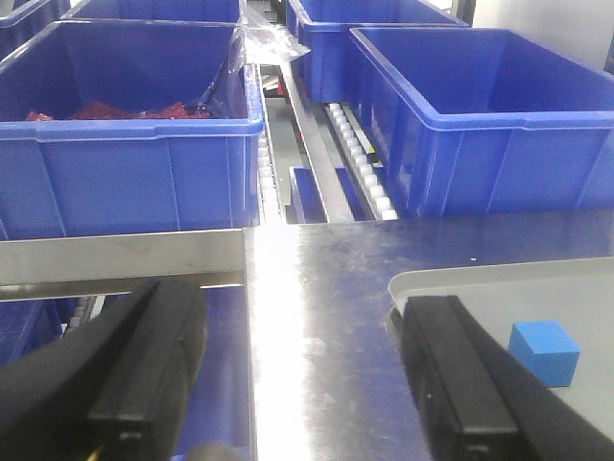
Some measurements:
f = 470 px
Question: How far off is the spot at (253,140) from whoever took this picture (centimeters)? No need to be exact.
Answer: Around 55cm.

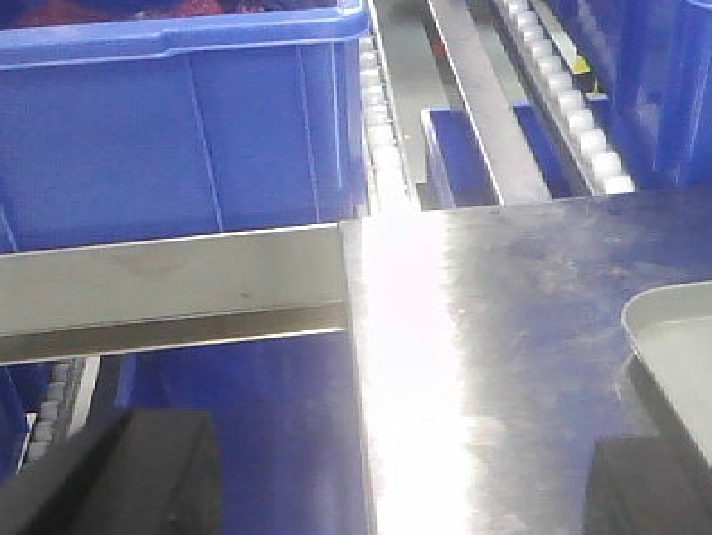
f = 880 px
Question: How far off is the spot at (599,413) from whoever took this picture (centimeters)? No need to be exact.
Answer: Around 41cm.

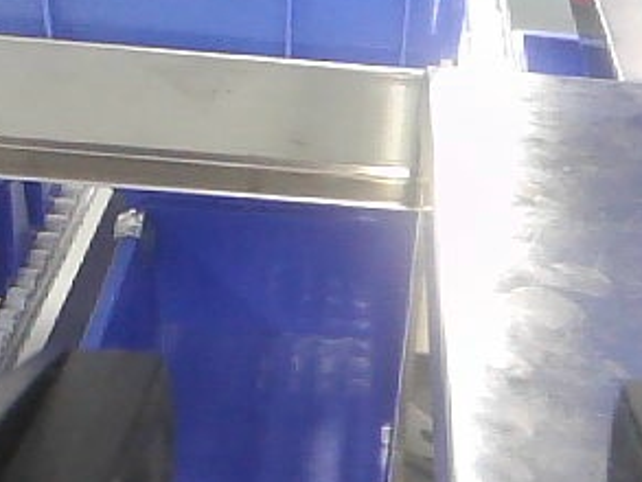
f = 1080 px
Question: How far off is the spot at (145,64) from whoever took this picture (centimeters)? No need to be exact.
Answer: Around 62cm.

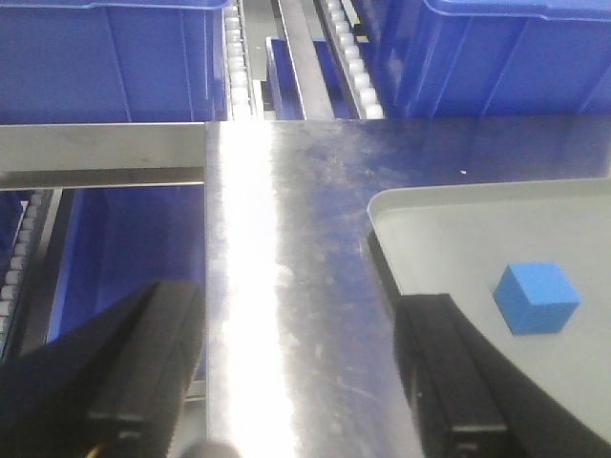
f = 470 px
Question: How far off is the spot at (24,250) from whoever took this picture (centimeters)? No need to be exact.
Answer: Around 107cm.

